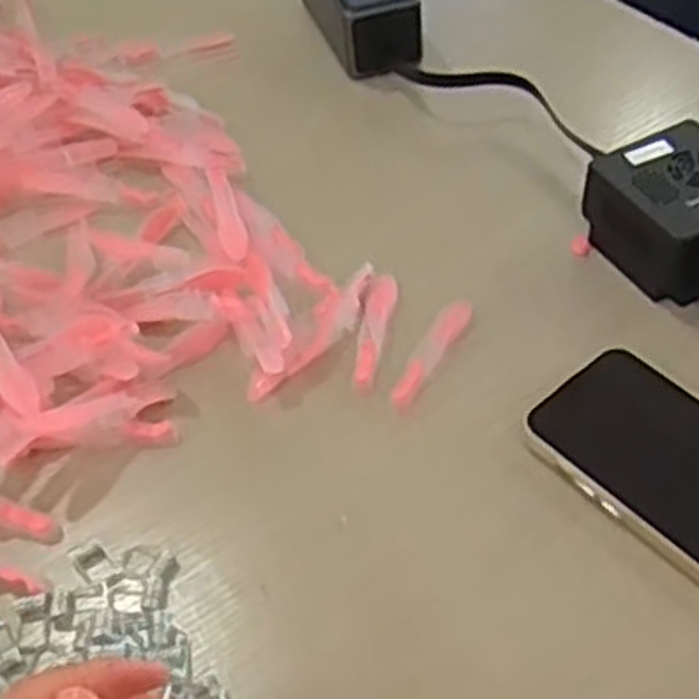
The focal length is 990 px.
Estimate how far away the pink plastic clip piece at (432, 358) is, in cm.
48.9
